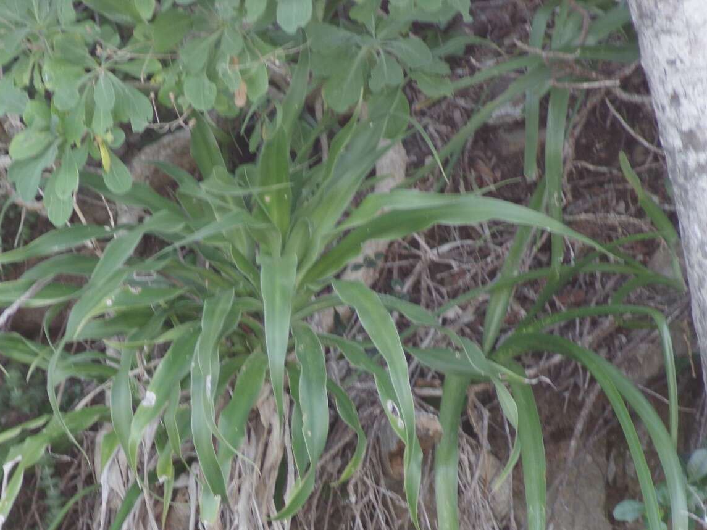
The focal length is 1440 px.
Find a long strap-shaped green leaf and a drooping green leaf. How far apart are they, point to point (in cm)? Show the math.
Long strap-shaped green leaf: at (650, 503), depth ≈ 158.9 cm
Drooping green leaf: at (278, 315), depth ≈ 154.3 cm
Difference in the image plane ≈ 45.8 cm
Depth difference = 158.9 - 154.3 = 4.6 cm
Total distance = √(difference in the image plane² + depth difference²) = √(45.8² + 4.6²) = 46.0 cm
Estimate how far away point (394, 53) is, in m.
1.644
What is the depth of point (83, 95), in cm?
152.8
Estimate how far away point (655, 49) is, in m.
1.587
